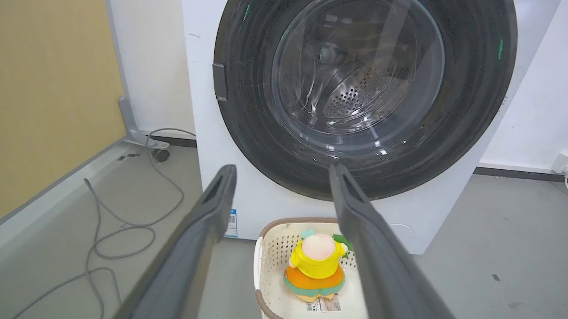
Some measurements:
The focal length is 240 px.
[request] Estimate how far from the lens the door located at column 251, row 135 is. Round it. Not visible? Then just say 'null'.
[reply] 0.47 m
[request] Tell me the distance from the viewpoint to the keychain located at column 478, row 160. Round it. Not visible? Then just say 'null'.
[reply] null
